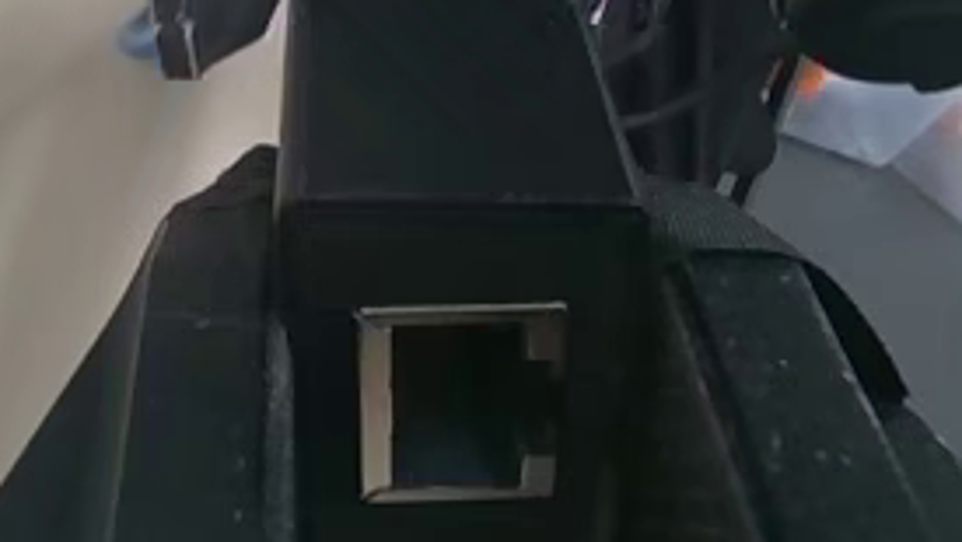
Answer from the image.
[request] Along the viewing direction, how far away is the square port (cm)? A rough figure will do. Return JSON.
[reply] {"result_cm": 8}
[request] Any idea how wide the square port is (cm)? A rough figure will do. Return JSON.
[reply] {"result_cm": 1}
